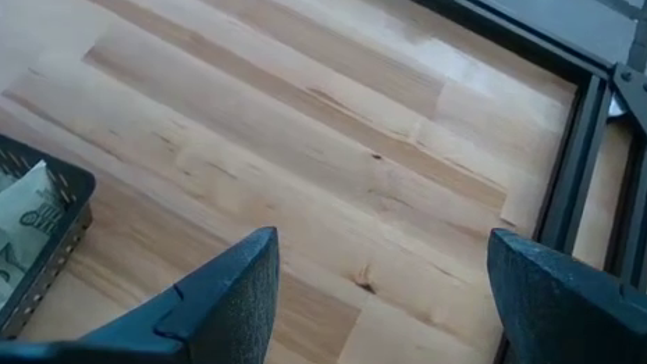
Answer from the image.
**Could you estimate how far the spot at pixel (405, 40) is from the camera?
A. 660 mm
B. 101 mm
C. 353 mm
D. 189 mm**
C.

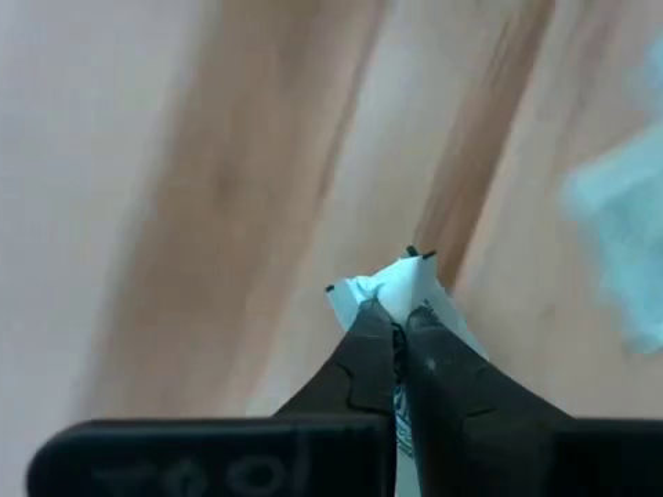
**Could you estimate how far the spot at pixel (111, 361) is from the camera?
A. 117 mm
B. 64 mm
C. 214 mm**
A.

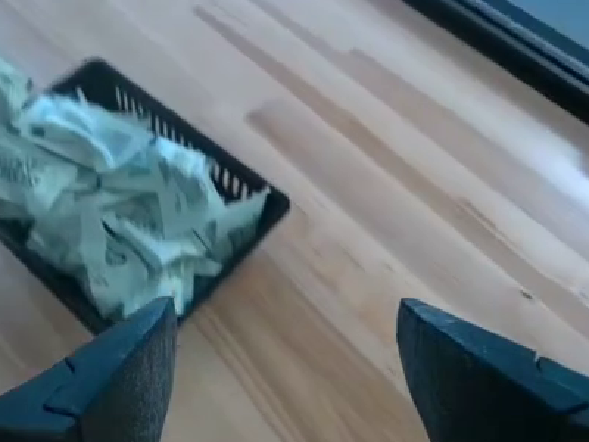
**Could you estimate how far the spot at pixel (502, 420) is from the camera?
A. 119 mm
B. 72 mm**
B.

